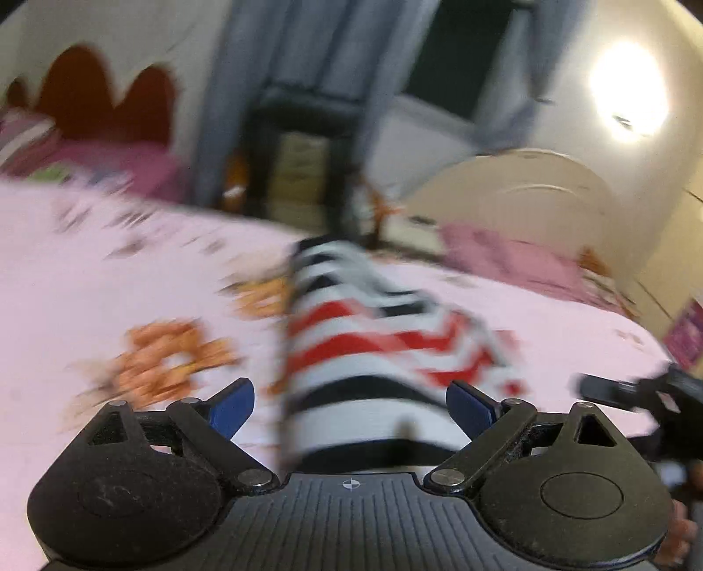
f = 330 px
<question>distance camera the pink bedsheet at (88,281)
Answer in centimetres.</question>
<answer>24.0 cm</answer>
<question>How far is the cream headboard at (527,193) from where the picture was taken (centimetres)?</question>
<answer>156.4 cm</answer>
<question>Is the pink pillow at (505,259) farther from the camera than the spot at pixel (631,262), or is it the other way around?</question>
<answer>the spot at pixel (631,262)</answer>
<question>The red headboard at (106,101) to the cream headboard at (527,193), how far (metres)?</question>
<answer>2.233 m</answer>
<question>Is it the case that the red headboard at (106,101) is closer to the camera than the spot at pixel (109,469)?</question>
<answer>no</answer>
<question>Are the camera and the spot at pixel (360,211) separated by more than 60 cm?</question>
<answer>yes</answer>
